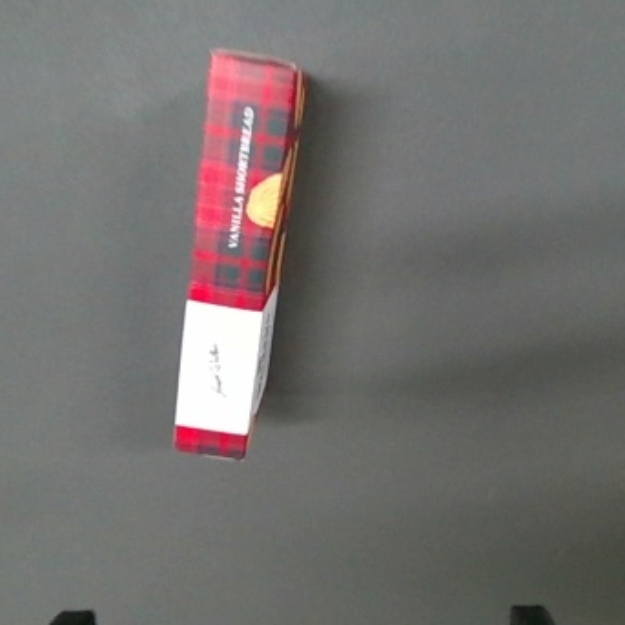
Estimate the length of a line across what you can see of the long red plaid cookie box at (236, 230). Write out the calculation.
Real size ≈ 20.4 cm
Endpoints: (207, 455), (260, 57)
Size in the image = √((260 − 207)² + (455 − 57)²) = 402 px
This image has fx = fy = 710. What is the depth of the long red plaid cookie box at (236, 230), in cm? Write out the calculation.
Depth = focal length × real size / size in the image = 710 × 20.4 / 402 = 36.0 cm
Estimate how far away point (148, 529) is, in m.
0.53
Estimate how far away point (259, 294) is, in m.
0.36
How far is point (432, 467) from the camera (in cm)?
51.0
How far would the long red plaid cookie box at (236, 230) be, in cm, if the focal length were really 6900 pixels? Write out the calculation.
Depth = focal length × real size / size in the image = 6900 × 20.4 / 402 = 350.1 cm
